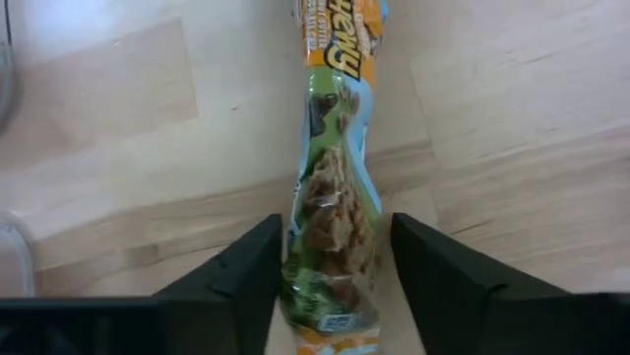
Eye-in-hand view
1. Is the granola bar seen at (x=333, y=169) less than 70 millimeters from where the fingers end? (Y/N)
Y
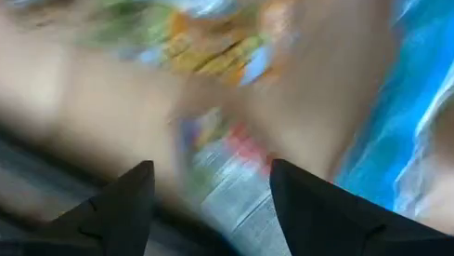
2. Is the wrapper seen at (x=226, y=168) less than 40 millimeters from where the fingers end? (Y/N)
Y
